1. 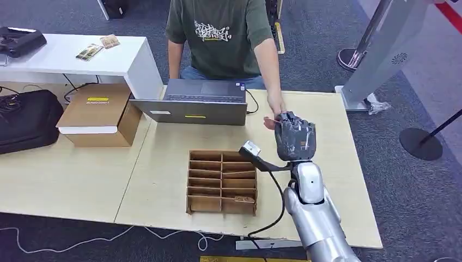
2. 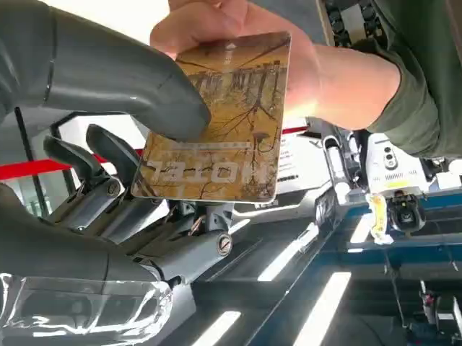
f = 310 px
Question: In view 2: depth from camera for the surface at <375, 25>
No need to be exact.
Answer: ~185 cm

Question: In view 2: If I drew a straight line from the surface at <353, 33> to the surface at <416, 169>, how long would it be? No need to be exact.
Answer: ~87 cm

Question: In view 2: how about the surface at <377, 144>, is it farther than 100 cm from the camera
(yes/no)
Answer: yes

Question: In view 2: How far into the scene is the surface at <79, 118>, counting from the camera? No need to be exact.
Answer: ~325 cm

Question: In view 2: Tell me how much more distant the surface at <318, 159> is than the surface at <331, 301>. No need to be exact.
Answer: ~439 cm

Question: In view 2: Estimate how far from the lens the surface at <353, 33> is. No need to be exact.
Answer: ~190 cm

